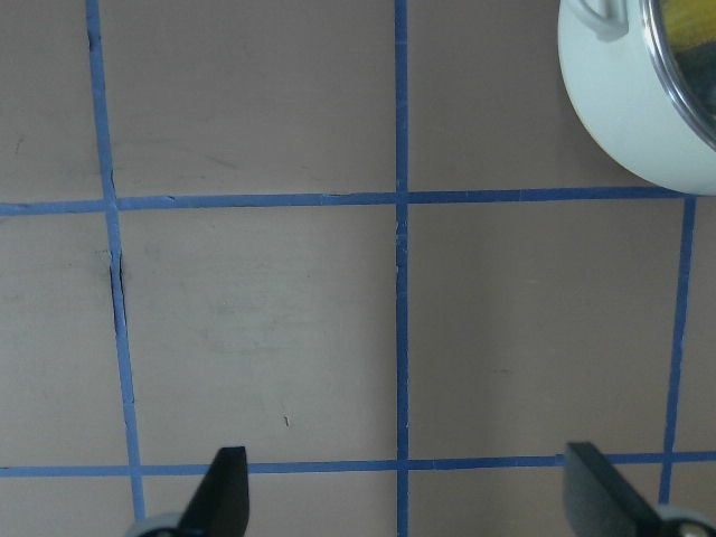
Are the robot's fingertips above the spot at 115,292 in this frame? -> no
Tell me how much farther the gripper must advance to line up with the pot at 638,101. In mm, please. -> approximately 162 millimetres
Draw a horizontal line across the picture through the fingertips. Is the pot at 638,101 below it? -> no
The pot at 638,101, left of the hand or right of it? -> right
